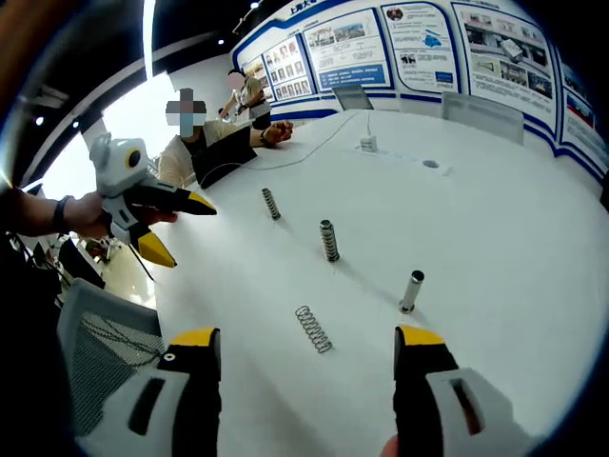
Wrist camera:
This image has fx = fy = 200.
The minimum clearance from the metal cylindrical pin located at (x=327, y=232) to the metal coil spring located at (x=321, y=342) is 6.7 cm.
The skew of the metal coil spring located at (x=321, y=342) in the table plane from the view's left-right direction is 64°.
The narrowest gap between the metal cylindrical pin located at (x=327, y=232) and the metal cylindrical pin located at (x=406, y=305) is 9.4 cm.
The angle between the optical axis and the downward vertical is 51°.
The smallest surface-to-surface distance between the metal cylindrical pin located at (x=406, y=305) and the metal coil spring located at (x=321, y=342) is 7.5 cm.
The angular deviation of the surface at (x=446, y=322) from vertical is 90°.
